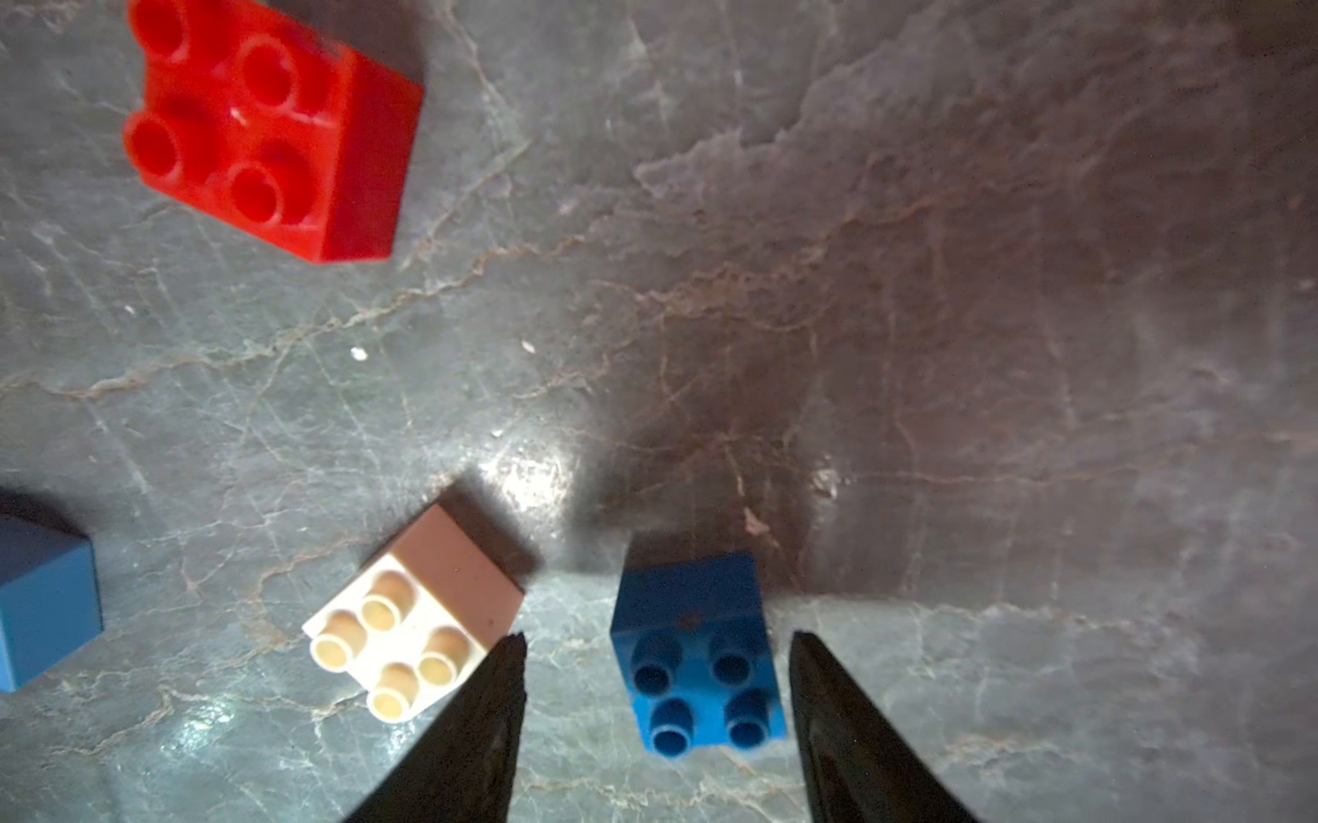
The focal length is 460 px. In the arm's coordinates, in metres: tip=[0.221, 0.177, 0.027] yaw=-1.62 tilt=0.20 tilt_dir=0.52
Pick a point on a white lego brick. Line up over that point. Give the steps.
White lego brick: pixel (432, 570)
Where the gripper would land: (654, 667)
Error right in the picture: about -0.050 m
Error up in the picture: about 0.014 m
Picture right, in the arm's axes = (cos(yaw), sin(yaw)) = (cos(-1.62), sin(-1.62)) = (-0.049, -0.999)
Picture up, in the arm's axes = (-sin(yaw), cos(yaw)) = (0.999, -0.049)
Move = error right * picture right + error up * picture up = -0.050 * (-0.049, -0.999) + 0.014 * (0.999, -0.049) = (0.016, 0.049) m
New position = tip + move = (0.221, 0.177) + (0.016, 0.049) = (0.237, 0.226) m
Distance to move = sqrt(0.016^2 + 0.049^2) = 0.052 m
Lined up before moving (within 0.02 m)? 0.052 >= 0.02, so no
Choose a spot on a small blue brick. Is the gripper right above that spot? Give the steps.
Small blue brick: pixel (688, 632)
Where the gripper would land: (654, 667)
Error right in the picture: about 0.007 m
Error up in the picture: about 0.008 m
Picture right, in the arm's axes = (cos(yaw), sin(yaw)) = (cos(-1.62), sin(-1.62)) = (-0.049, -0.999)
Picture up, in the arm's axes = (-sin(yaw), cos(yaw)) = (0.999, -0.049)
Move = error right * picture right + error up * picture up = 0.007 * (-0.049, -0.999) + 0.008 * (0.999, -0.049) = (0.008, -0.007) m
New position = tip + move = (0.221, 0.177) + (0.008, -0.007) = (0.229, 0.170) m
Distance to move = sqrt(0.008^2 + (-0.007)^2) = 0.011 m
Lined up (within 0.02 m)? 0.011 < 0.02, so yes
